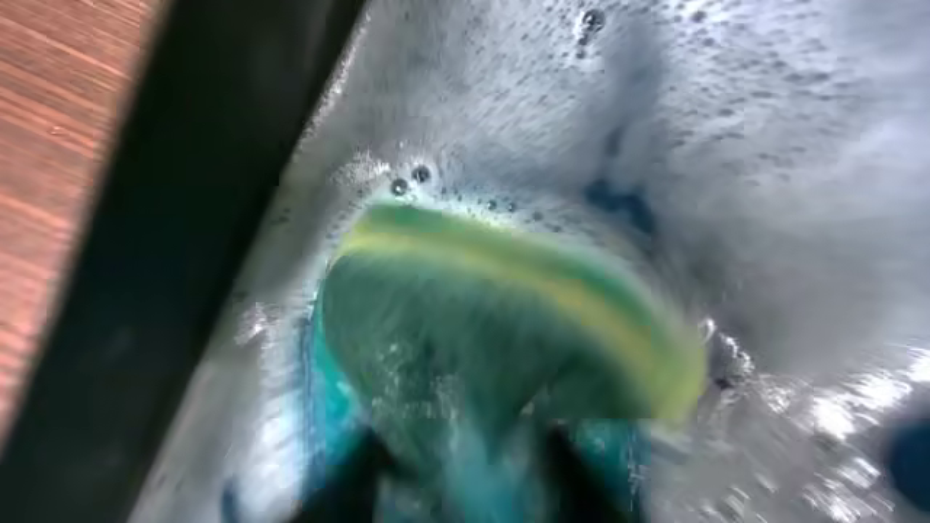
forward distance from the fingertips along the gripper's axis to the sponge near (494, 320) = 12 millimeters
